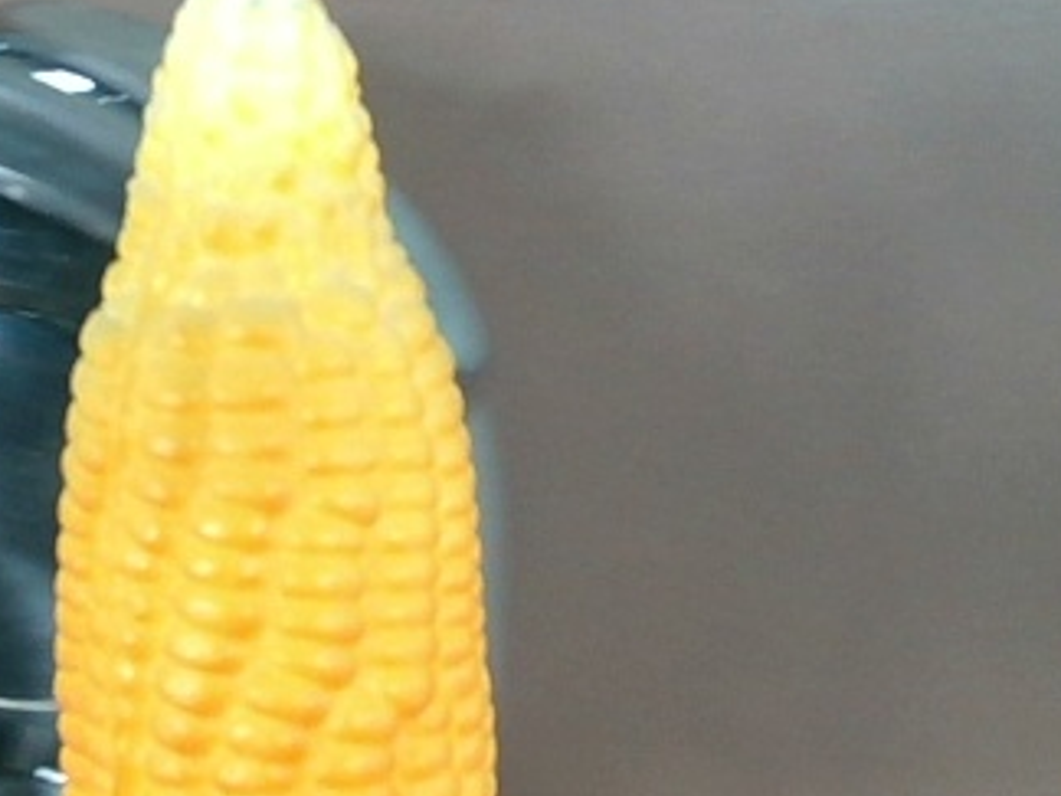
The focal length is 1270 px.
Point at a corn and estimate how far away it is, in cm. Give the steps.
Pixel: (273, 620)
Endpoints: (56, 621), (481, 594)
Apparent size = √((481 − 56)² + (621 − 594)²) = 426 px
Physical size ≈ 4.1 cm
Depth = focal length × physical size ÷ apparent size = 1270 × 4.1 ÷ 426 = 12.2 cm
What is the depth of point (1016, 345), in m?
0.324
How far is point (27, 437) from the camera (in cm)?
32.0
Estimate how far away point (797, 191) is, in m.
0.317
